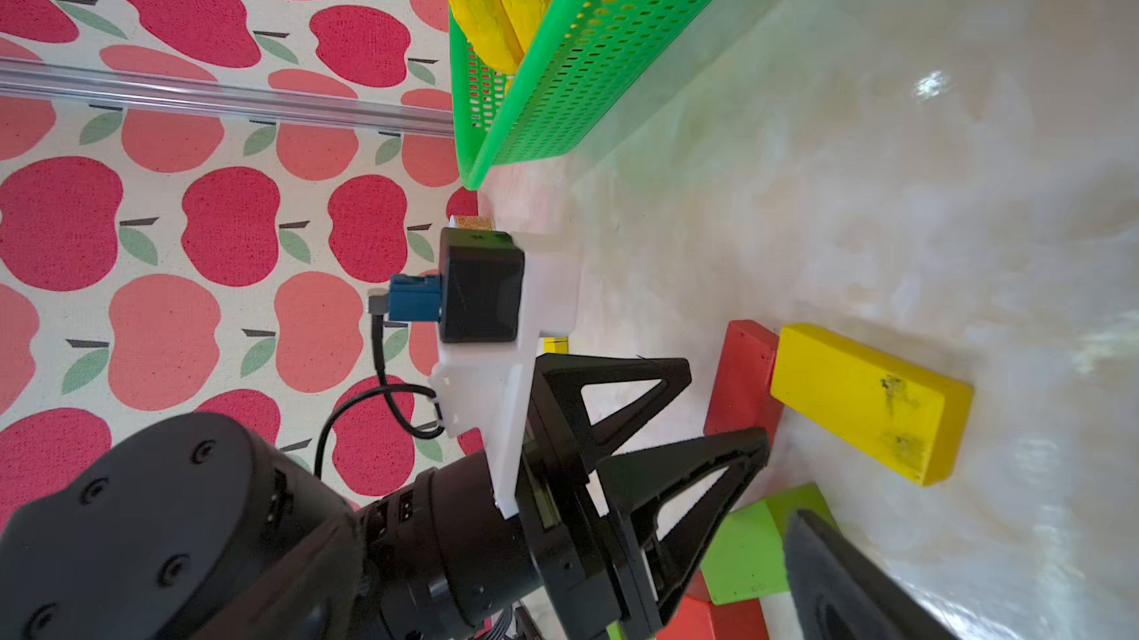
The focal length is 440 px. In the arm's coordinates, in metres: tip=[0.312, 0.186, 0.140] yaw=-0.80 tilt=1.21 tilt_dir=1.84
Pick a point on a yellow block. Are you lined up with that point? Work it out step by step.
Yellow block: pixel (888, 405)
Spot straight below the gripper: (912, 459)
Error right in the image ≈ -0.007 m
Error up in the image ≈ 0.015 m
Image right, in the arm's axes = (cos(yaw), sin(yaw)) = (cos(-0.80), sin(-0.80)) = (0.697, -0.717)
Image up, in the arm's axes = (-sin(yaw), cos(yaw)) = (0.717, 0.697)
Move = error right × image right + error up × image up = -0.007 × (0.697, -0.717) + 0.015 × (0.717, 0.697) = (0.006, 0.015) m
Goal = tip + move = (0.312, 0.186) + (0.006, 0.015) = (0.318, 0.201) m
Distance to move = √(0.006² + 0.015²) = 0.016 m
Lined up (within 0.02 m)? 0.016 < 0.02, so yes
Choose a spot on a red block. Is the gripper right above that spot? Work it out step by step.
Red block: pixel (742, 403)
Spot straight below the gripper: (912, 459)
Error right in the image ≈ -0.071 m
Error up in the image ≈ 0.001 m
Image right, in the arm's axes = (cos(yaw), sin(yaw)) = (cos(-0.80), sin(-0.80)) = (0.697, -0.717)
Image up, in the arm's axes = (-sin(yaw), cos(yaw)) = (0.717, 0.697)
Move = error right × image right + error up × image up = -0.071 × (0.697, -0.717) + 0.001 × (0.717, 0.697) = (-0.049, 0.052) m
Goal = tip + move = (0.312, 0.186) + (-0.049, 0.052) = (0.263, 0.238) m
Distance to move = √((-0.049)² + 0.052²) = 0.071 m
Lined up (within 0.02 m)? 0.071 ≥ 0.02, so no
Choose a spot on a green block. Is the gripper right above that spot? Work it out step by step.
Green block: pixel (742, 565)
Spot straight below the gripper: (912, 459)
Error right in the image ≈ -0.058 m
Error up in the image ≈ -0.060 m
Image right, in the arm's axes = (cos(yaw), sin(yaw)) = (cos(-0.80), sin(-0.80)) = (0.697, -0.717)
Image up, in the arm's axes = (-sin(yaw), cos(yaw)) = (0.717, 0.697)
Move = error right × image right + error up × image up = -0.058 × (0.697, -0.717) + (-0.060) × (0.717, 0.697) = (-0.083, 0.000) m
Goal = tip + move = (0.312, 0.186) + (-0.083, 0.000) = (0.229, 0.186) m
Distance to move = √((-0.083)² + 0.000²) = 0.083 m
Lined up (within 0.02 m)? 0.083 ≥ 0.02, so no
